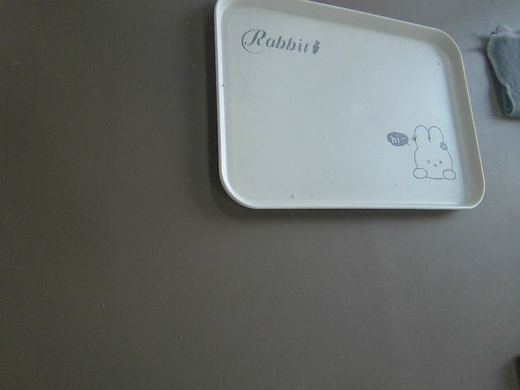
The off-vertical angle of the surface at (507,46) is 84 deg.
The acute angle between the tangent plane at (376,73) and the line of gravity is 89 deg.
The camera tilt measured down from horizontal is 66 deg.
